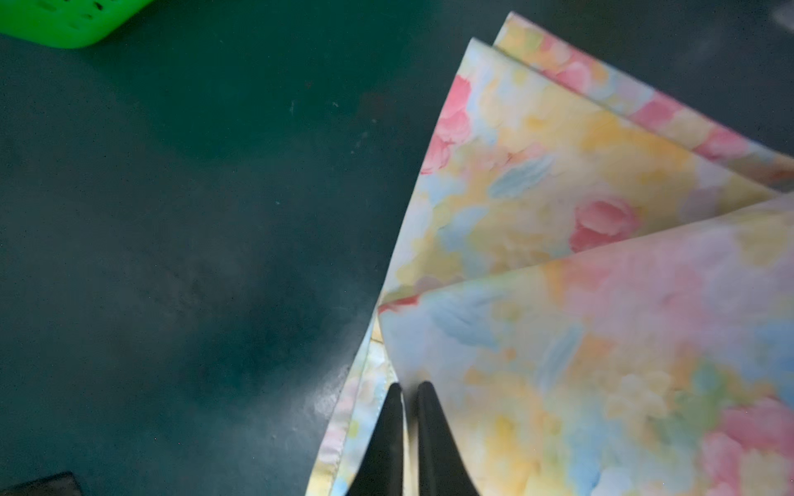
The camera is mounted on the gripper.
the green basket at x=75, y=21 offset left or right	6.0 in to the left.
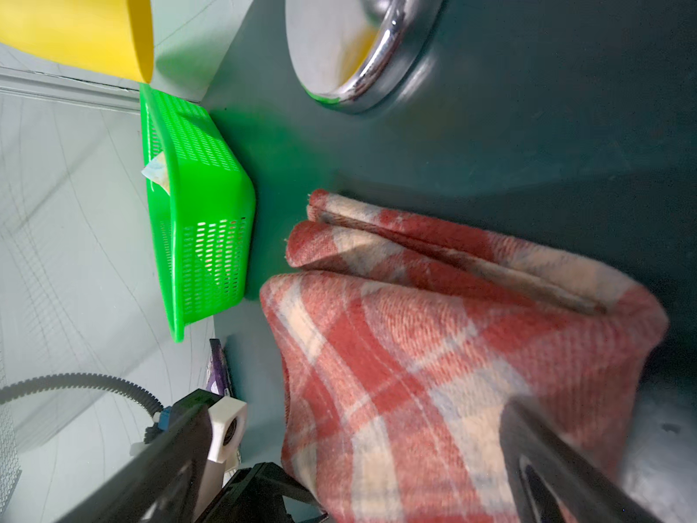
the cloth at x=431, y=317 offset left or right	1.3 in to the right.
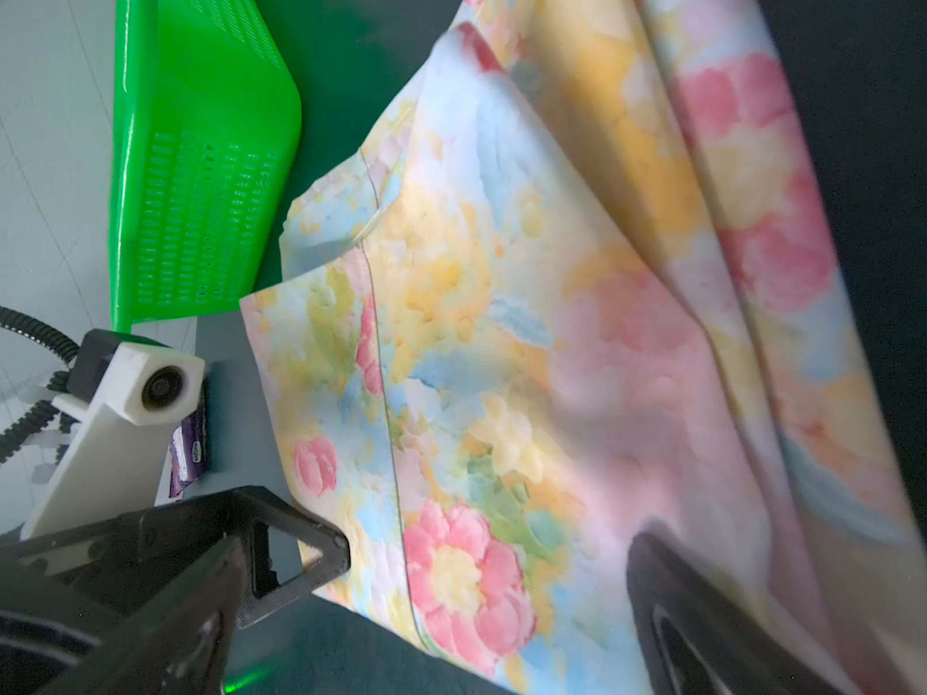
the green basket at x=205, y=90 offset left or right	5.0 in to the left.
